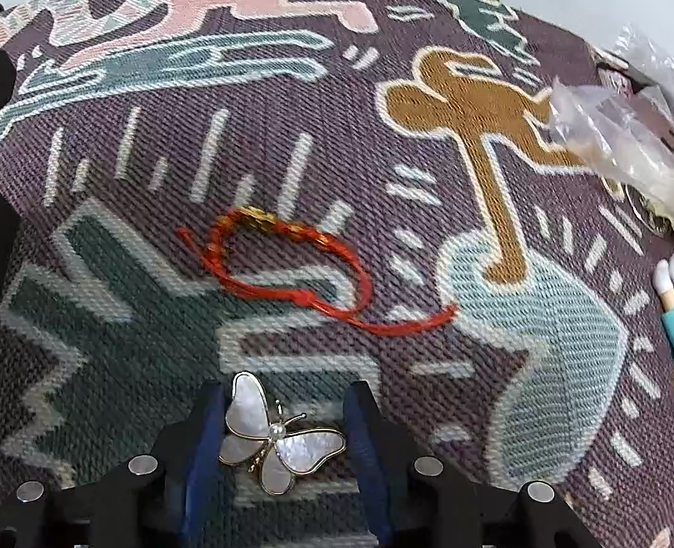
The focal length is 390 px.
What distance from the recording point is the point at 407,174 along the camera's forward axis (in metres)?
0.18

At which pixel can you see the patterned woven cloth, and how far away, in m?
(402, 71), 0.218 m

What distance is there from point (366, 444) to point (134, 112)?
195 millimetres

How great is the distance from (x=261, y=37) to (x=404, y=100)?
108 mm

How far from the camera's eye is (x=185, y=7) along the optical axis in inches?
9.36

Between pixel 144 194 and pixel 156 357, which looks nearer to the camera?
pixel 156 357

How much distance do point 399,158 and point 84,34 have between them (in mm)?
273

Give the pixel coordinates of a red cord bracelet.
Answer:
(309, 272)

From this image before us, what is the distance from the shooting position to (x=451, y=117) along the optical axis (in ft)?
0.67

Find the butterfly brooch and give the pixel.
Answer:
[277, 442]

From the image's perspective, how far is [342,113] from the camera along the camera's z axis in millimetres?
192

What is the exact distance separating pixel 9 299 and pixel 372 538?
0.17 metres

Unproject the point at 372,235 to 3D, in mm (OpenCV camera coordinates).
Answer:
(15, -16, 158)

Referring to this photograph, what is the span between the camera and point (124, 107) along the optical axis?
17.7cm

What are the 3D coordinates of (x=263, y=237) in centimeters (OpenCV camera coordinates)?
(-2.9, -1.4, 15.0)

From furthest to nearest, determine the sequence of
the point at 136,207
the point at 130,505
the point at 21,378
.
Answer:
the point at 136,207
the point at 21,378
the point at 130,505

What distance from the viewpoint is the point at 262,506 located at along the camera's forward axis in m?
0.10

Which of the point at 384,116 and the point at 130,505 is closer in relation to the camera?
the point at 130,505

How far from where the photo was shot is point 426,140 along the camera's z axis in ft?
0.63

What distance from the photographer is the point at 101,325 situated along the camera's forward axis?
124mm

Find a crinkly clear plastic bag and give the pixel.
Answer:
(665, 133)
